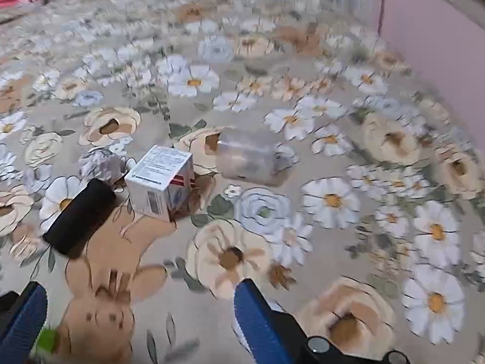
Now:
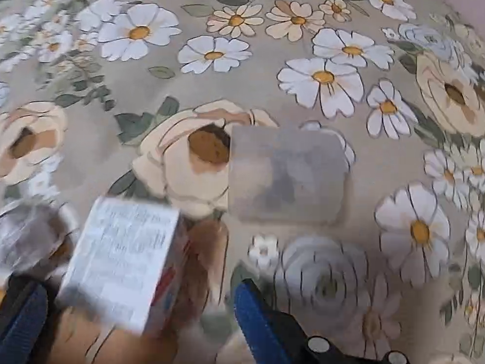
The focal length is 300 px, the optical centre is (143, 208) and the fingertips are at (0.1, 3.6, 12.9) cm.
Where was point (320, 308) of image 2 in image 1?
[259, 221]
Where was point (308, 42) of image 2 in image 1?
[294, 102]
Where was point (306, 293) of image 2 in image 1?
[251, 212]
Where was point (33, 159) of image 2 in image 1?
[114, 136]
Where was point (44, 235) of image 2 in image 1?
[117, 165]
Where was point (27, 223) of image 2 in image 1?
[109, 156]
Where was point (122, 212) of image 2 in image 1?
[165, 150]
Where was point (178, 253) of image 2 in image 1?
[187, 174]
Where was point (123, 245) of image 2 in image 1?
[163, 162]
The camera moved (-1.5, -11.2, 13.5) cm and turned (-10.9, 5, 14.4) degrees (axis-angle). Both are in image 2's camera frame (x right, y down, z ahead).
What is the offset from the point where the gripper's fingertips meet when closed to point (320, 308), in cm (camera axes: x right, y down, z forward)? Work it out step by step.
Same point in image 1: (259, 221)
Lens distortion: too large to triangulate
Depth ≈ 12.7 cm
Right of the camera ≈ 9.0 cm
Down from the camera ≈ 5.1 cm
From the fingertips = (right, down, depth) − fingertips = (9.0, 5.1, 12.7) − (0.1, 3.6, 12.9) = (8.9, 1.5, -0.2) cm
If I closed now, would that point be between the fingertips? no
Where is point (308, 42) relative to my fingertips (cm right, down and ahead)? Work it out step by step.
Same point in image 1: (294, 102)
Lens distortion: too large to triangulate
Depth ≈ 19.1 cm
Right of the camera ≈ 13.6 cm
Down from the camera ≈ -13.6 cm
From the fingertips = (right, down, depth) − fingertips = (13.6, -13.6, 19.1) − (0.1, 3.6, 12.9) = (13.5, -17.2, 6.2) cm
If I closed now, would that point be between the fingertips? no
